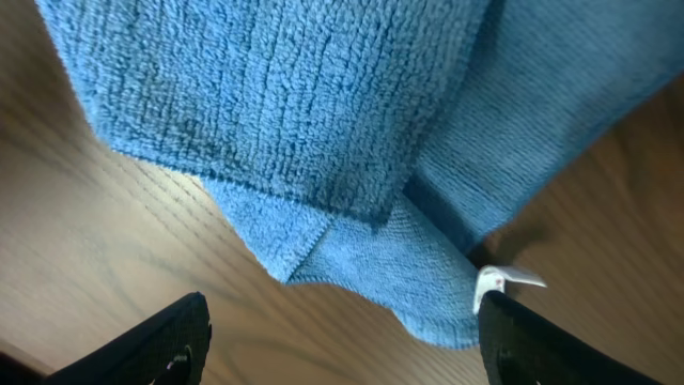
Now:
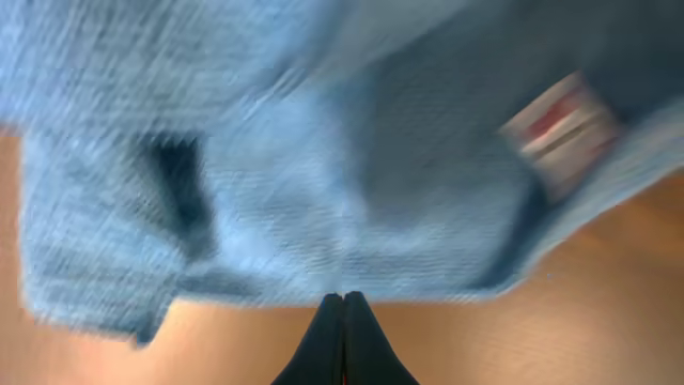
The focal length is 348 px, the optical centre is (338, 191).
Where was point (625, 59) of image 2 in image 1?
out of view
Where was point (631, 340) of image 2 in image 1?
out of view
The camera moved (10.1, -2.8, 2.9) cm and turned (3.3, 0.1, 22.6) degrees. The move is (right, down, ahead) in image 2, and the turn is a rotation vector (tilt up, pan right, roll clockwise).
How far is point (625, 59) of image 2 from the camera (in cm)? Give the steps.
In image 1: out of view, so can't triangulate
Depth by eye ~ 11.0 cm
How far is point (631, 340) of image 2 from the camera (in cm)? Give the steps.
In image 1: out of view, so can't triangulate
Depth by eye ~ 16.0 cm
